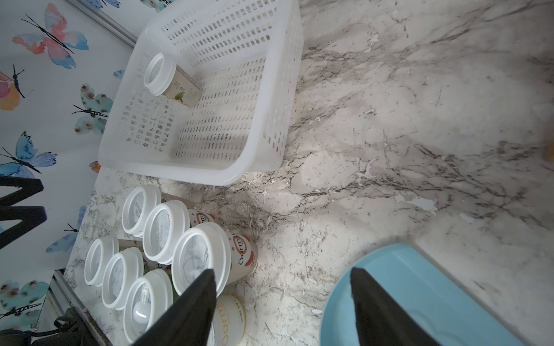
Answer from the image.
- Poking the yogurt jar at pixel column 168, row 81 so it moves away from the image's vertical centre line: right or left side?
- Right.
- Which side of centre would the yogurt jar appear on in a copy of this photo wrongly mirrored left-to-right once, left or right?
- Right.
